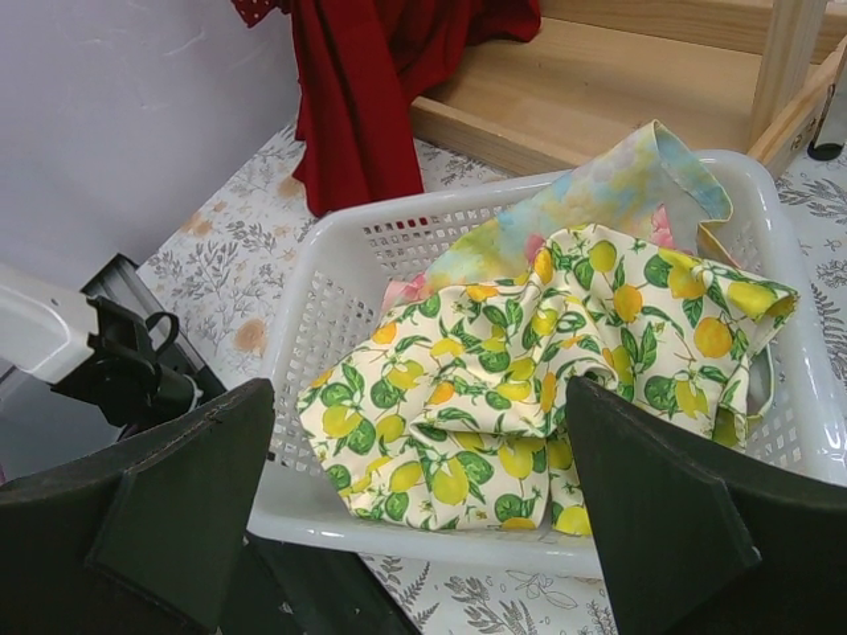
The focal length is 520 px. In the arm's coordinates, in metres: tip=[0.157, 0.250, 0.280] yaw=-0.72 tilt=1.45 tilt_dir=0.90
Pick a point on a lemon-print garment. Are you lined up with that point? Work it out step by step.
Lemon-print garment: pixel (437, 426)
Spot straight below the gripper: (549, 526)
Offset right in the picture ~ -0.051 m
Offset up in the picture ~ 0.050 m
Picture right, in the arm's axes = (cos(yaw), sin(yaw)) = (cos(-0.72), sin(-0.72)) = (0.752, -0.659)
Picture up, in the arm's axes = (-sin(yaw), cos(yaw)) = (0.659, 0.752)
Move = offset right * picture right + offset up * picture up = -0.051 * (0.752, -0.659) + 0.050 * (0.659, 0.752) = (-0.005, 0.071) m
Goal = tip + move = (0.157, 0.250) + (-0.005, 0.071) = (0.152, 0.321) m
Length of the move = sqrt((-0.005)**2 + 0.071**2) = 0.071 m
Lined up (within 0.02 m)? 0.071 >= 0.02, so no
